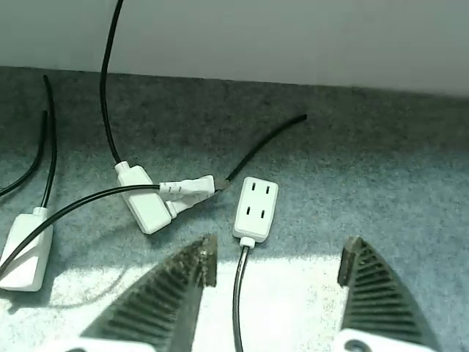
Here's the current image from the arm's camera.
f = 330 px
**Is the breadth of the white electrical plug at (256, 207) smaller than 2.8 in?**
yes

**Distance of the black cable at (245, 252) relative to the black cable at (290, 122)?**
6.0 in

